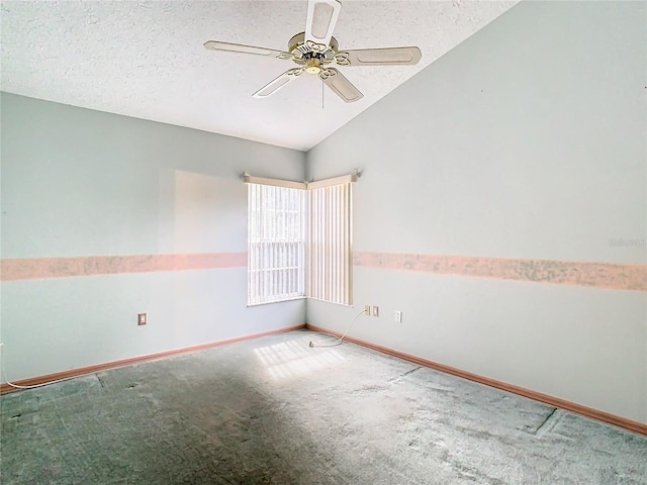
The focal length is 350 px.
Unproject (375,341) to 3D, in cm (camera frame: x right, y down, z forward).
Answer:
(61, 115, 405)

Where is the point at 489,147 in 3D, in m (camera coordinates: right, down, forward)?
(1.46, -0.84, 3.06)

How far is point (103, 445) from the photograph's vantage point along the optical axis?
7.18 feet

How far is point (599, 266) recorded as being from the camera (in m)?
2.49

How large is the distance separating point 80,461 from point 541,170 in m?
3.73

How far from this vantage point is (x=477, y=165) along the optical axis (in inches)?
124

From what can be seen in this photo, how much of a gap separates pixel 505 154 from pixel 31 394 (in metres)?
4.45

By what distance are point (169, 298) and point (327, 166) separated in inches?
100

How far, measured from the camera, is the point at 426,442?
2205mm

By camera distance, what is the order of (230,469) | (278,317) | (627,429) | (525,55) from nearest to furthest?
(230,469) → (627,429) → (525,55) → (278,317)

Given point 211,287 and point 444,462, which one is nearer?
point 444,462

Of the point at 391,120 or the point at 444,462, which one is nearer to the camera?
the point at 444,462

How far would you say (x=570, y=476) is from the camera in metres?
1.90

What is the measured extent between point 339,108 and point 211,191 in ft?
5.84

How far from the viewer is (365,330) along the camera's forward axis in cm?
418

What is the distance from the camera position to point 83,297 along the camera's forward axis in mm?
3338

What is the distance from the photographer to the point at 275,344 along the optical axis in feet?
14.0

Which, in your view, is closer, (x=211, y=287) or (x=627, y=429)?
(x=627, y=429)

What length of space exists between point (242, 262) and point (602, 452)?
3.70 m

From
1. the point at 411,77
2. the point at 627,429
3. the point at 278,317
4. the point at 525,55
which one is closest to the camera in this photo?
the point at 627,429

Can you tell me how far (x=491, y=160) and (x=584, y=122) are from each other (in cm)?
68

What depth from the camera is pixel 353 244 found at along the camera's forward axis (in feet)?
14.1

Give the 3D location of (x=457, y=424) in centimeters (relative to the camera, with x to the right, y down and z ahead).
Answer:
(93, 126, 241)
